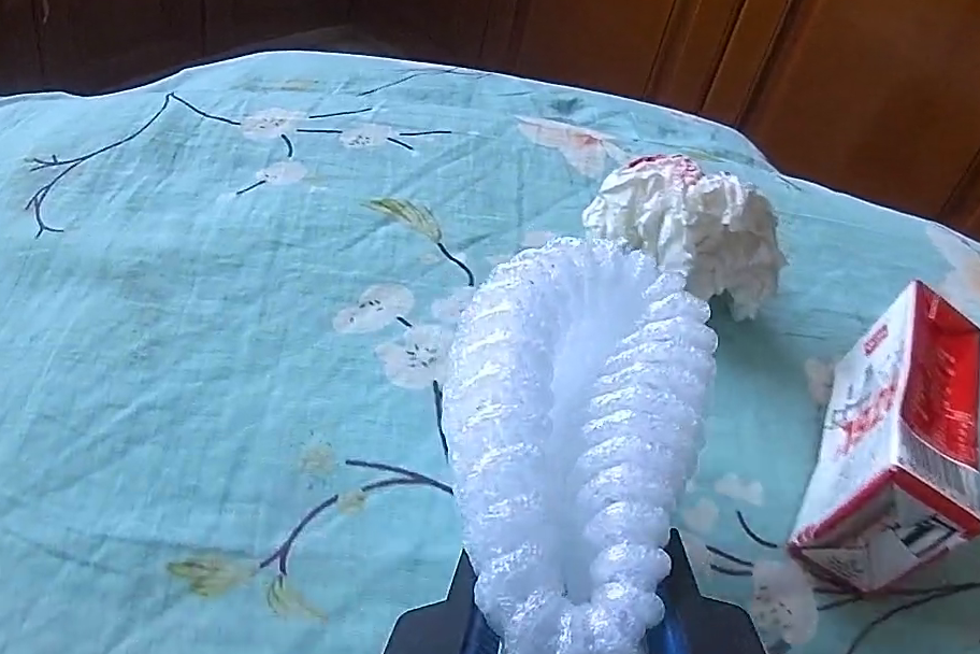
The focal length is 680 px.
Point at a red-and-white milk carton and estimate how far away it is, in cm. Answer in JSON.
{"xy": [896, 443], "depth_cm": 15.9}
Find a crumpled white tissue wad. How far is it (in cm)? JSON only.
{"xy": [692, 228], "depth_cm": 21.1}
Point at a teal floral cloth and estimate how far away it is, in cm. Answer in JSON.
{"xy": [80, 400], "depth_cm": 16.8}
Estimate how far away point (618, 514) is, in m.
0.105
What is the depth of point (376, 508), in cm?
17.3
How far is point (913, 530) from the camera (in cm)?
16.3
